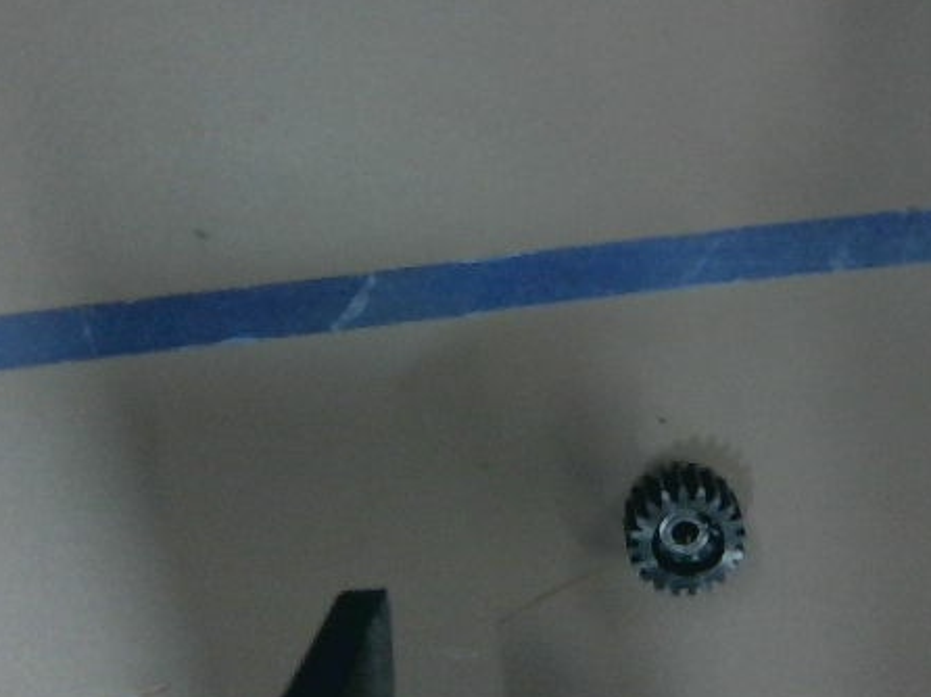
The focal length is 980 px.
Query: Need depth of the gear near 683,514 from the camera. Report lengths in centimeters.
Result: 18.6 centimeters
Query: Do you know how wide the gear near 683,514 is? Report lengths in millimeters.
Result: 23 millimeters
